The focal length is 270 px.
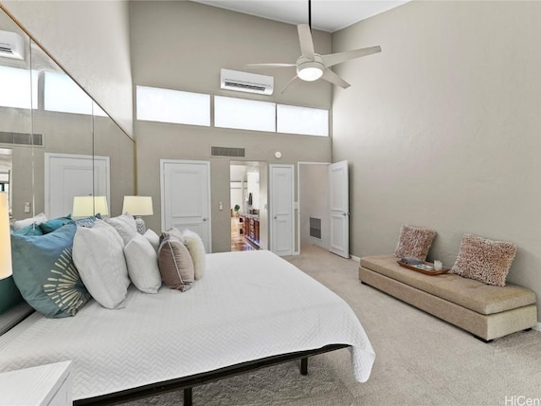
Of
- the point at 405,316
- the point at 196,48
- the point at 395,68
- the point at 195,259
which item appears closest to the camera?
the point at 195,259

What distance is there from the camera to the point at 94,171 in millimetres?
2609

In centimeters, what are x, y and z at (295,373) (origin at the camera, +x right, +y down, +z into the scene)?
(19, 128, 202)

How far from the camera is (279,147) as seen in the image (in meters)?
5.75

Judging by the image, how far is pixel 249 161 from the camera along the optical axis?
222 inches

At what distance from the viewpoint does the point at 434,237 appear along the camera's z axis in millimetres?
3754

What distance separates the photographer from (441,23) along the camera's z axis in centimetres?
361

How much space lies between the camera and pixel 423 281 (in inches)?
118

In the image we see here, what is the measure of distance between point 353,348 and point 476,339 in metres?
1.59

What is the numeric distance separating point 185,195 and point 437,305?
436 centimetres

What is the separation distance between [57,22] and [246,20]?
4.32 meters

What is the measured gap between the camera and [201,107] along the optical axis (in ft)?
17.3

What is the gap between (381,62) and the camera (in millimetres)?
4656

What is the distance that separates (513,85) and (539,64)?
26 centimetres

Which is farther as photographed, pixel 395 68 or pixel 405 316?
pixel 395 68

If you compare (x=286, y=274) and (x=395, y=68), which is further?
(x=395, y=68)

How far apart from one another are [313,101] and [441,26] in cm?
274

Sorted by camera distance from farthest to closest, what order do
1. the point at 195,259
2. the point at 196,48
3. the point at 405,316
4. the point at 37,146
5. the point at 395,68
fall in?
the point at 196,48
the point at 395,68
the point at 405,316
the point at 195,259
the point at 37,146

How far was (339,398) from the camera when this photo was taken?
177 centimetres

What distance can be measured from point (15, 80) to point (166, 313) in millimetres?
1519

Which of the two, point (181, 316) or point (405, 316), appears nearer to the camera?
point (181, 316)

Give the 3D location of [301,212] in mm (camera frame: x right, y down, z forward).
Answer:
(902, 282, 7602)

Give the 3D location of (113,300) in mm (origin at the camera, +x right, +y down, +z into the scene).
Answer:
(-937, 580, 1636)
